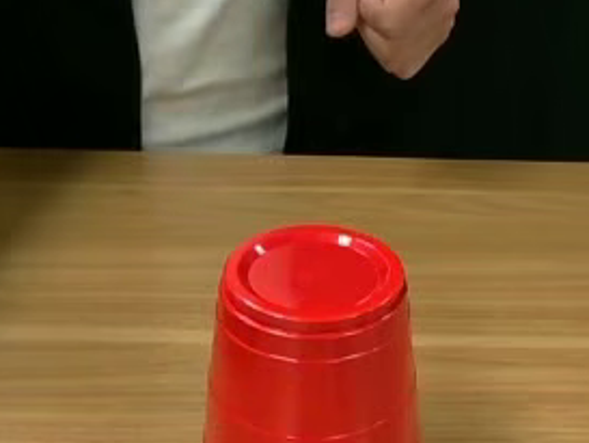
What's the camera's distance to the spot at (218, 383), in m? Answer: 0.278 m.
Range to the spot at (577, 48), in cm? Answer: 90.1 cm.
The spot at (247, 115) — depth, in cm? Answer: 66.6 cm.
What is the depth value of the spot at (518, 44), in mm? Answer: 898 mm.
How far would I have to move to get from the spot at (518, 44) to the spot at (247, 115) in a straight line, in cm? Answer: 38.4 cm.
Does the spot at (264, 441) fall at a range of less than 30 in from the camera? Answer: Yes.
